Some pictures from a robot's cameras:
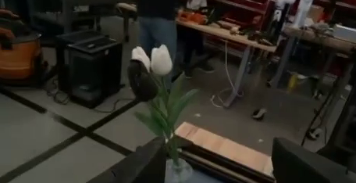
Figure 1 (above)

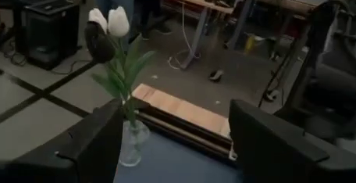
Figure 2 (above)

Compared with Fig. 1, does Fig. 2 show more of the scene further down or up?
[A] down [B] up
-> A
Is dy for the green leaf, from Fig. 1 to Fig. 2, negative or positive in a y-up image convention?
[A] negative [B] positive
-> B
